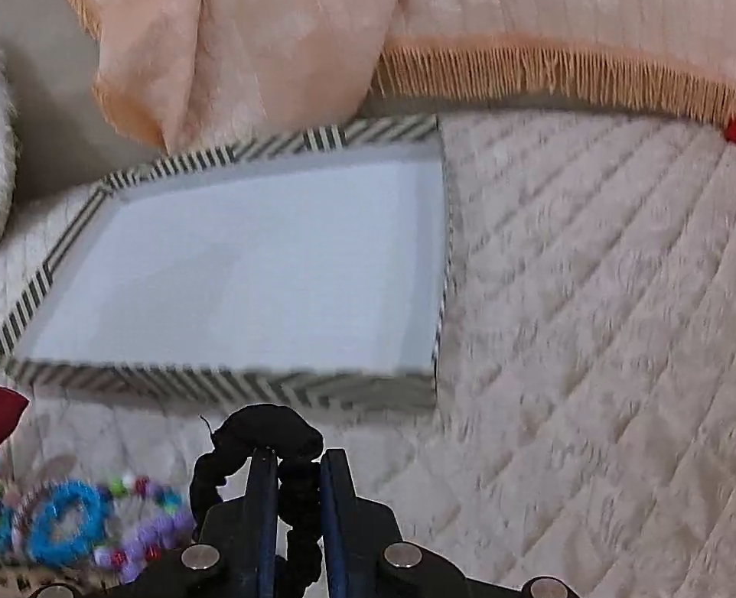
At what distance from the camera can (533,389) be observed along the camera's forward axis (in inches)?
8.73

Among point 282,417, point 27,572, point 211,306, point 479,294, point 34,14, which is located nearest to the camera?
point 282,417

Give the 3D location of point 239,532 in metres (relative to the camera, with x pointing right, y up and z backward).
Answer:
(-0.024, -0.046, -0.082)

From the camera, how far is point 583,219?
0.29 metres

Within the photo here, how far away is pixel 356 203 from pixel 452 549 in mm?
246

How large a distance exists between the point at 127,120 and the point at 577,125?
0.45 metres

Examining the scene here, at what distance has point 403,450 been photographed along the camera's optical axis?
8.39 inches

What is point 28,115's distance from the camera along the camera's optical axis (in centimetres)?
49.3

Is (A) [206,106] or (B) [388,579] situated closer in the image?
(B) [388,579]

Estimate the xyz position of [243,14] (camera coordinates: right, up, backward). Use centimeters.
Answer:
(-10.4, 27.4, -37.8)

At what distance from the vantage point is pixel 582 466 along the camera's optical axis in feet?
0.62

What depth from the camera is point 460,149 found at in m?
0.38

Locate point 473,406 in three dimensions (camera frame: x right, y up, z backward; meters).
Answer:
(0.053, -0.051, -0.223)

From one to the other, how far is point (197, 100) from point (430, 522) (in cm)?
44.8

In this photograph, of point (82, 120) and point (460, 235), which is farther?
point (82, 120)

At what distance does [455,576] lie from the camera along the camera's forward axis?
0.07 meters

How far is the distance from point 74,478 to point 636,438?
12.20 inches

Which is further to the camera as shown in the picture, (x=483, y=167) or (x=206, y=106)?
(x=206, y=106)

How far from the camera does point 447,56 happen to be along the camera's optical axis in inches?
14.42

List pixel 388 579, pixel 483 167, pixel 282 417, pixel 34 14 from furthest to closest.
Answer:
pixel 34 14
pixel 483 167
pixel 282 417
pixel 388 579

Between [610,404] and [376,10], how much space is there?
13.11 inches

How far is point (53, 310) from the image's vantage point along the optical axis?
0.34 meters

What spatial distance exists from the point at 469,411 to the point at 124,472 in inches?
7.55
